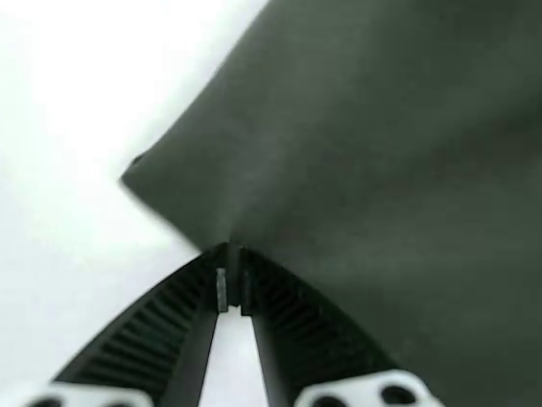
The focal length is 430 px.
Depth of point (189, 305) from the viewer (centimeters)?
~10.3 cm
Say how far point (33, 332) is from point (13, 86). In centimeters, please.
~8.4 cm
How far back from the lens is point (239, 365) (centimeters)?
~15.6 cm
